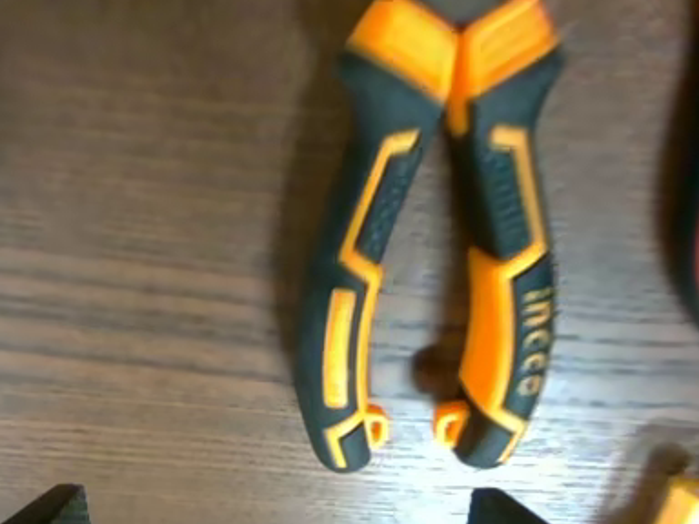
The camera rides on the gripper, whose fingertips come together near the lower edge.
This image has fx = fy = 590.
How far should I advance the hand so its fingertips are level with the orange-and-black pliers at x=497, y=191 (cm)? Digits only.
4.5
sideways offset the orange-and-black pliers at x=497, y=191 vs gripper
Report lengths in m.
0.045 to the right
